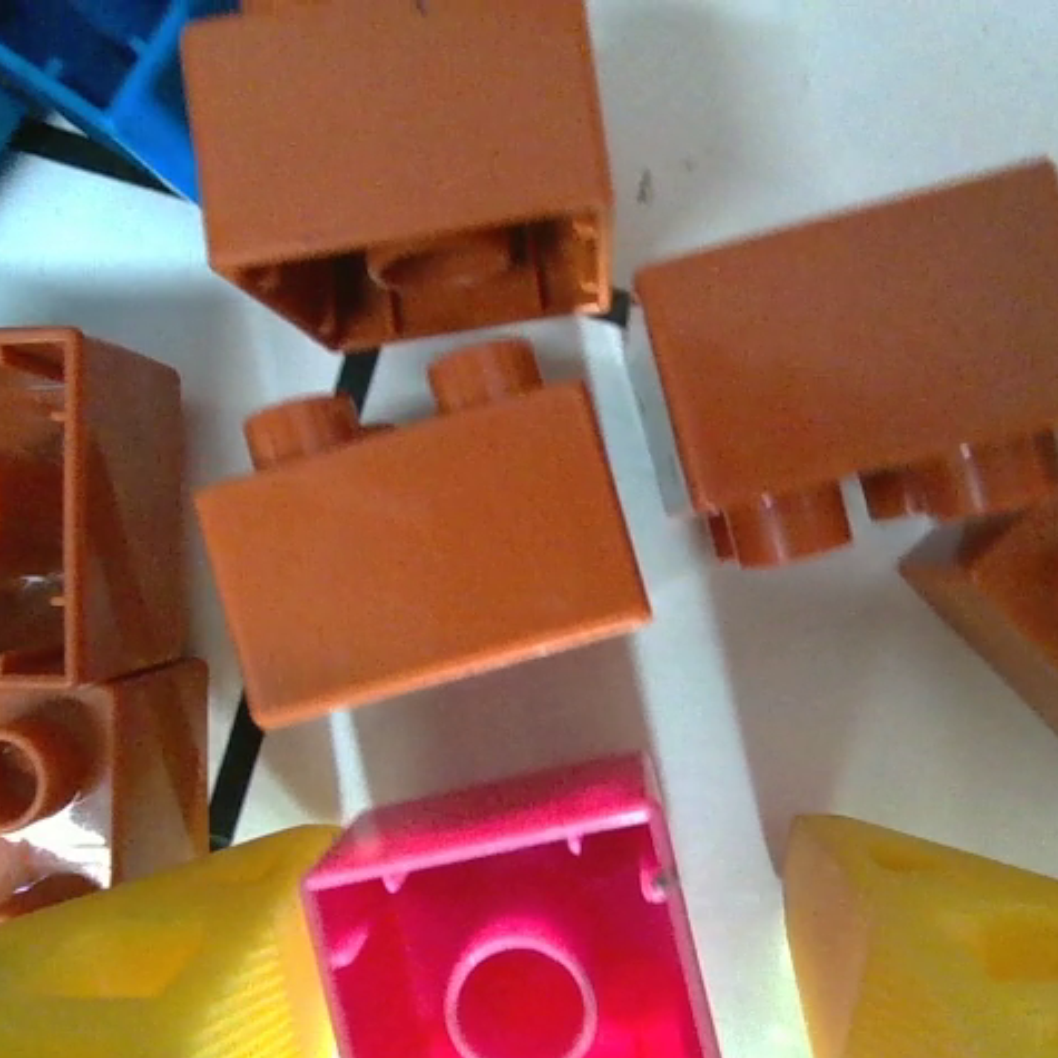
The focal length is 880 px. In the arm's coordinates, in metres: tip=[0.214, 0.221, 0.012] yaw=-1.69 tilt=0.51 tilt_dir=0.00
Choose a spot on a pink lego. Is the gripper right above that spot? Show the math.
Pink lego: at (502, 947)
Going straight down, the gripper lands at: (564, 868)
Error right in the image ~ -0.004 m
Error up in the image ~ -0.001 m
Image right, in the arm's axes = (cos(yaw), sin(yaw)) = (cos(-1.69), sin(-1.69)) = (-0.119, -0.993)
Image up, in the arm's axes = (-sin(yaw), cos(yaw)) = (0.993, -0.119)
Move = error right * image right + error up * image up = -0.004 * (-0.119, -0.993) + (-0.001) * (0.993, -0.119) = (-0.001, 0.004) m
Target = tip + move = (0.214, 0.221) + (-0.001, 0.004) = (0.213, 0.225) m
Distance to move = sqrt((-0.001)**2 + 0.004**2) = 0.004 m
Lined up (within 0.02 m)? 0.004 < 0.02, so yes
